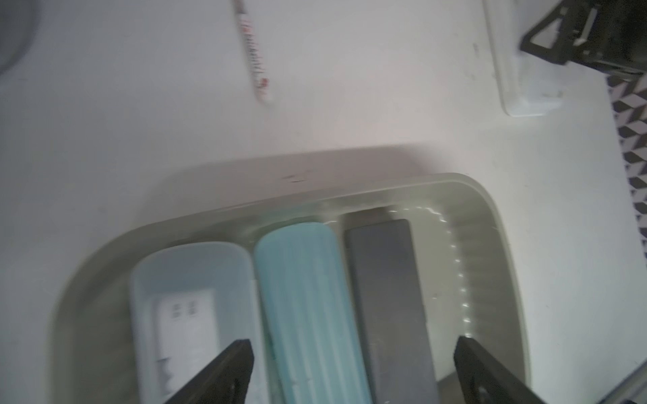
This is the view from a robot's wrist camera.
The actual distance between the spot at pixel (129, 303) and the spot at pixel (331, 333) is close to 15.8 cm.
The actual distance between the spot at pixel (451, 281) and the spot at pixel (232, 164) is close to 27.8 cm.
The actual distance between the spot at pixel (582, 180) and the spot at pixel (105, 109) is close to 66.1 cm.
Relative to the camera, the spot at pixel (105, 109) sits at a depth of 19.7 cm.
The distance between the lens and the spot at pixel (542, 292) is 33.8 cm.
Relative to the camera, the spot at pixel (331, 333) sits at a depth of 21.0 cm.
